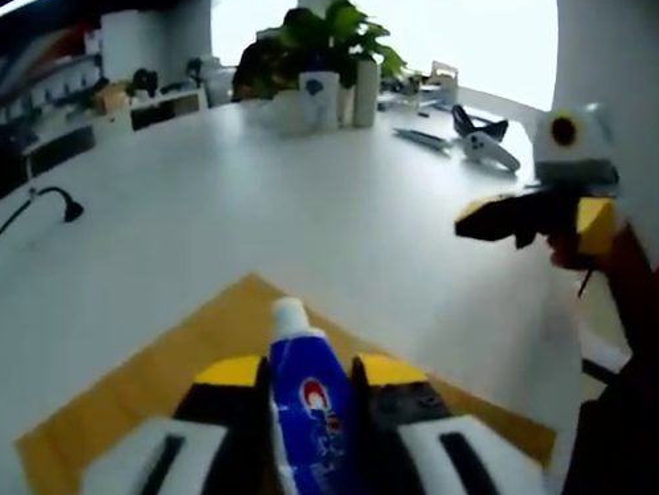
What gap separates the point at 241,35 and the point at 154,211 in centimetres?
408.9

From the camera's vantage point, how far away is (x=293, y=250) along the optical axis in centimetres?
25.2

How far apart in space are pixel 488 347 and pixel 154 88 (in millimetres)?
4413

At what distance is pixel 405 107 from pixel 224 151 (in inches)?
35.27

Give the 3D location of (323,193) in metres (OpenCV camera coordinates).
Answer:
(-0.007, -0.068, 0.347)

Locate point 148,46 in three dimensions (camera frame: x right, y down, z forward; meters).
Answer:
(-3.274, -3.697, 3.284)

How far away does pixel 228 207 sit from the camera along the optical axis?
1.033 ft

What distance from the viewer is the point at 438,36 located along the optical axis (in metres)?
1.761

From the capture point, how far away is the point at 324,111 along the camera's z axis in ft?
1.931

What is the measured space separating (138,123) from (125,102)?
0.648 m

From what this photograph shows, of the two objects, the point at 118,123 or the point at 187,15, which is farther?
the point at 187,15

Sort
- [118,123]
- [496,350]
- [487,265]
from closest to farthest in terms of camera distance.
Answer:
[496,350]
[487,265]
[118,123]

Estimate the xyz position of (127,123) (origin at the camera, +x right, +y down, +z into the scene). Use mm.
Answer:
(-2120, -1304, 2148)

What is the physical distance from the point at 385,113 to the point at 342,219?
0.782 m

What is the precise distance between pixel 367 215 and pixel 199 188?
0.771ft

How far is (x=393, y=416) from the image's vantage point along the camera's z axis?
2.86 inches

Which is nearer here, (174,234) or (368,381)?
(368,381)

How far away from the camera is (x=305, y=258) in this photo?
0.797 ft

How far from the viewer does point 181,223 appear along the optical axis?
0.283m

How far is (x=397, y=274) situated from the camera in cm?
23.1

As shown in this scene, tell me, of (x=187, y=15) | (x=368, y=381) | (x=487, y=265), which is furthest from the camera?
(x=187, y=15)

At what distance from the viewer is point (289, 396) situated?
0.089m
